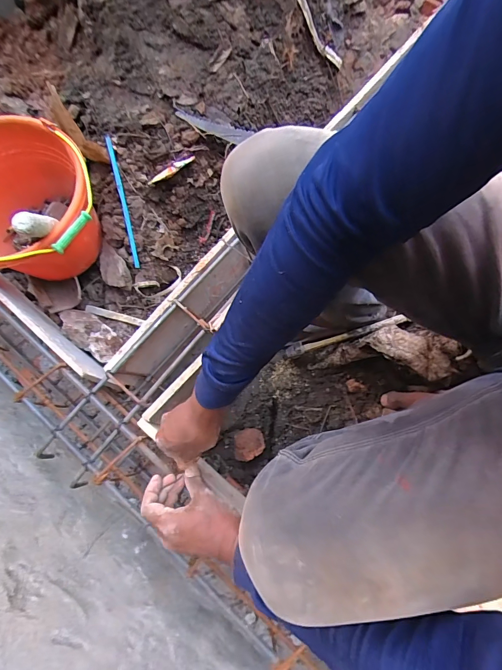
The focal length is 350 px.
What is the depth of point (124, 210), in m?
0.713
